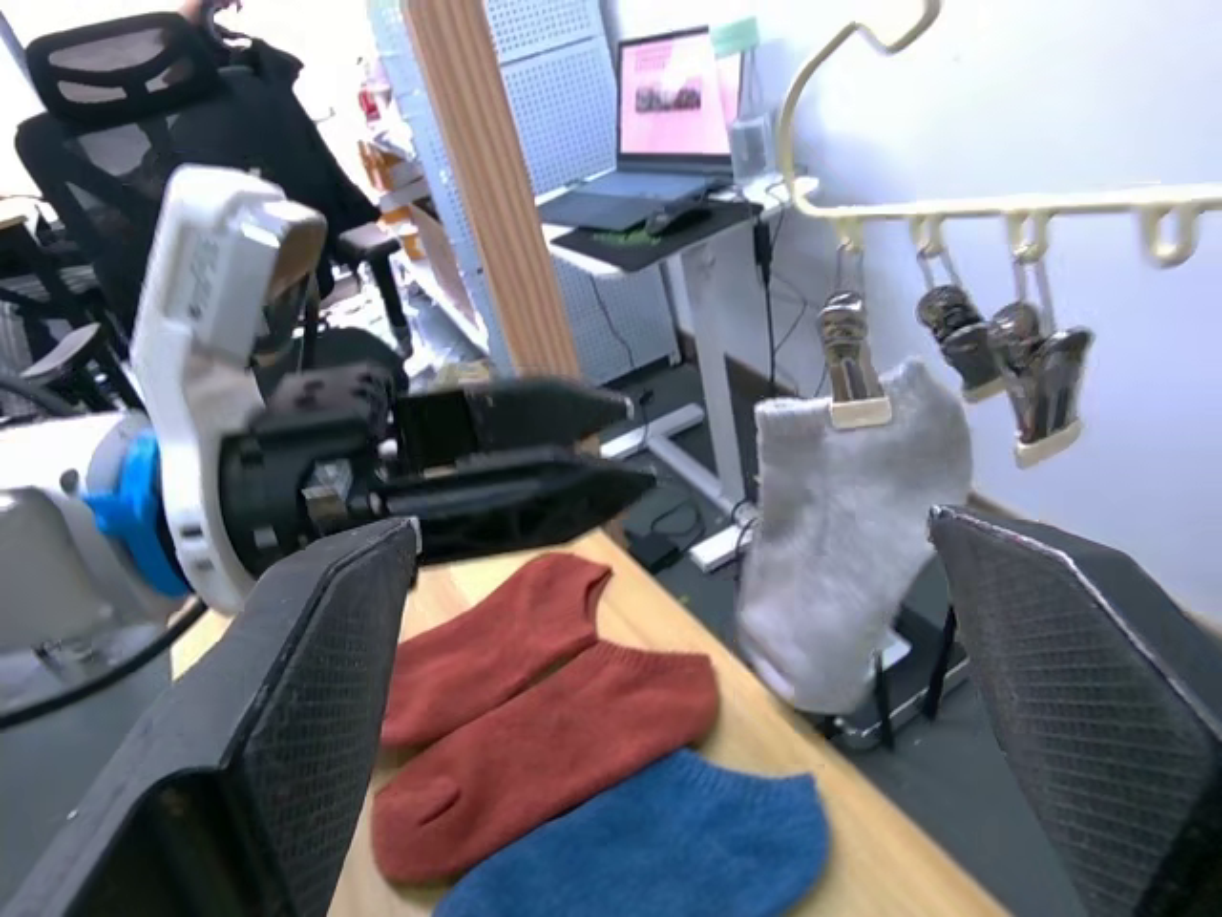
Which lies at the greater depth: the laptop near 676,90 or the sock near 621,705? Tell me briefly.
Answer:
Probably the laptop.
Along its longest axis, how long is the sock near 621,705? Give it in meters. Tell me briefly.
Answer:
Maybe 0.19m.
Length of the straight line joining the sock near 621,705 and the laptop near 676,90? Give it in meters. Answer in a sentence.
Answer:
I get 1.24m.
